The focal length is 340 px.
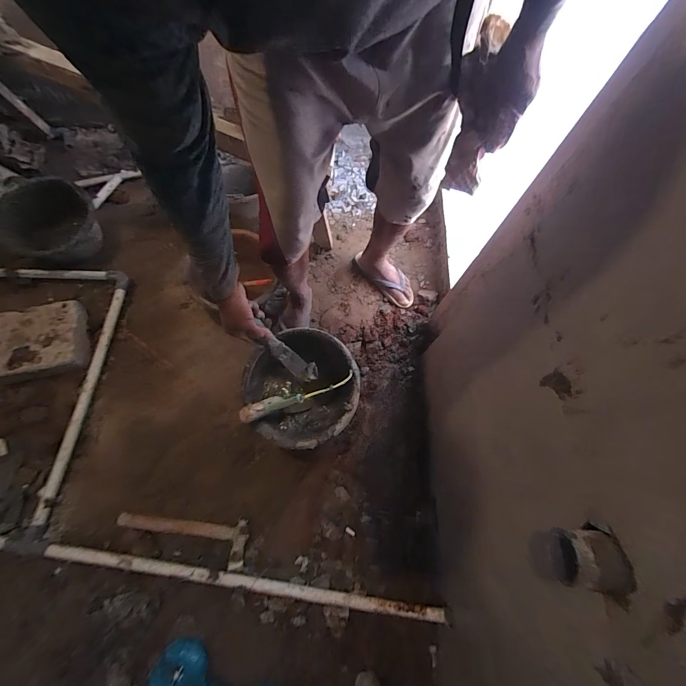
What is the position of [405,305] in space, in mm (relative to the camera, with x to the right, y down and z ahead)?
(209, -125, 1138)

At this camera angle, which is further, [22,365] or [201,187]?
[22,365]

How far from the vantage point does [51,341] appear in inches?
39.17

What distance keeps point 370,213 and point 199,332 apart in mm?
784

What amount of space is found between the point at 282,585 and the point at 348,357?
0.563 meters

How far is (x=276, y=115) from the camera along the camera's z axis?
496 mm

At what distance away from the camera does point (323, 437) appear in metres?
0.757

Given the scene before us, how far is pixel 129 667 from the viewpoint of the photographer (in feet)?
2.310

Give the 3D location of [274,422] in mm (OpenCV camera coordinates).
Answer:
(-159, 184, 782)

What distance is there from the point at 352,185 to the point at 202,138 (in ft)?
3.497

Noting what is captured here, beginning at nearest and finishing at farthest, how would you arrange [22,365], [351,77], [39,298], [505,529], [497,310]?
[351,77], [505,529], [497,310], [22,365], [39,298]

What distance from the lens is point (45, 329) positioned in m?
0.969

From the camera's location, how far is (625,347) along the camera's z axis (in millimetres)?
373

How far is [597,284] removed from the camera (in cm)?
41.1

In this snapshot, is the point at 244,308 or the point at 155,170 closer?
the point at 155,170

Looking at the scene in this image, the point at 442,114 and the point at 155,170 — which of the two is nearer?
the point at 155,170

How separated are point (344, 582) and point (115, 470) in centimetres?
67.4

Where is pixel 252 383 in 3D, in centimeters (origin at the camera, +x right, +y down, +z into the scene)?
(-22.7, 10.3, 85.3)

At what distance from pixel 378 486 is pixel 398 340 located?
0.440 m

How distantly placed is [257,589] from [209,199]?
2.746 feet

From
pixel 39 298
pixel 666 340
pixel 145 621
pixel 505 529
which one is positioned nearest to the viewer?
pixel 666 340

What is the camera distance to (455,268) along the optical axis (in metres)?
1.076

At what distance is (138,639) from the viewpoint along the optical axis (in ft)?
2.428
